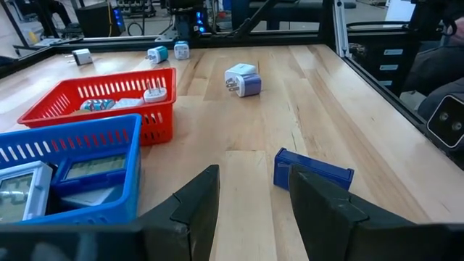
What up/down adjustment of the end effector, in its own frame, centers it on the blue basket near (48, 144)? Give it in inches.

1.1 inches down

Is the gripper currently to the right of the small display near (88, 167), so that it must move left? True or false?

true

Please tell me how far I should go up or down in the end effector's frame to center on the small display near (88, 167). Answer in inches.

1.7 inches down

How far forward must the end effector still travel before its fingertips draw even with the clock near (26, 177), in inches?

2.2 inches

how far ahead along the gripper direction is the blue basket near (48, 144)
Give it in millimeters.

103 millimeters

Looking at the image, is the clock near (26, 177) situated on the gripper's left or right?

left

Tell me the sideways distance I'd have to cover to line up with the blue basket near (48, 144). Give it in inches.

7.2 inches to the left

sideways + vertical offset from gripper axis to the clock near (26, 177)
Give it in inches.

6.6 inches to the left, then 1.4 inches down

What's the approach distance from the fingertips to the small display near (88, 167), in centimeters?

8.5 centimeters

